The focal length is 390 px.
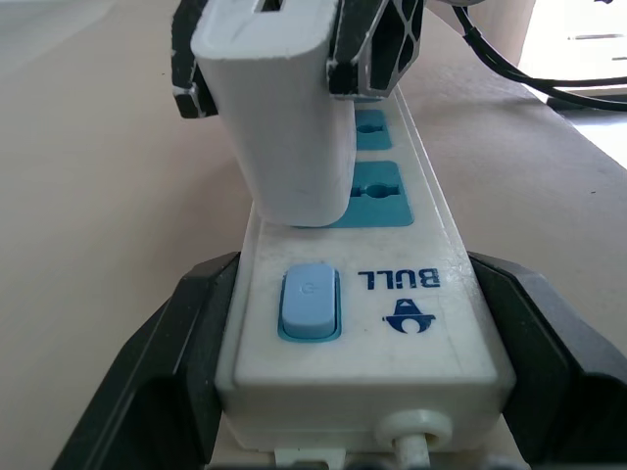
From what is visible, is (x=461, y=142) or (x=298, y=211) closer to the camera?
(x=298, y=211)

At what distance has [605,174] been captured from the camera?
0.17 meters

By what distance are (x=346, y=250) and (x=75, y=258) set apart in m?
0.10

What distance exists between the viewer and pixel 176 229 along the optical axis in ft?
0.48

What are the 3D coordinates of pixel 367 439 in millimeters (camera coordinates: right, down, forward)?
(11, 43, 82)

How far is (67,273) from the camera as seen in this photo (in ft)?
0.43

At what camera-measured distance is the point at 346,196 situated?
0.10 metres

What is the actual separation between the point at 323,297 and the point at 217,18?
0.06m

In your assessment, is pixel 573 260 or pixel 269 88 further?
pixel 573 260

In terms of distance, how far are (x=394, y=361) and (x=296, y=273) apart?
28 millimetres

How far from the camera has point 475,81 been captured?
251 millimetres

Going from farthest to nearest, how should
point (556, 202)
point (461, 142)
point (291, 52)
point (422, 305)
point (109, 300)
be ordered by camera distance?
point (461, 142) → point (556, 202) → point (109, 300) → point (422, 305) → point (291, 52)

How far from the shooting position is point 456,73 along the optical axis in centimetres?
26.1

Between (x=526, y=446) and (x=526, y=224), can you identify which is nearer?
(x=526, y=446)

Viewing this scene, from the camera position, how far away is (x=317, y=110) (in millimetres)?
69

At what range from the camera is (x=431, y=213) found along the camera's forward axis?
10.6 cm

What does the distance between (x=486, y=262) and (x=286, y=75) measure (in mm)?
61

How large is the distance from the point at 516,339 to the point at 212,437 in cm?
5.9

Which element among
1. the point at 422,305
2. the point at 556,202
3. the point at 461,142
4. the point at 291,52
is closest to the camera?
the point at 291,52

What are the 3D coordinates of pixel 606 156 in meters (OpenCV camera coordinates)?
(0.139, -0.038, 0.181)

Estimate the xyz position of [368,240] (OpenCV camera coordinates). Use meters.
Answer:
(0.014, 0.001, 0.098)

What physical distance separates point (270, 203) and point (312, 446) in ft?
0.18

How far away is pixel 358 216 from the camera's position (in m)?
0.10
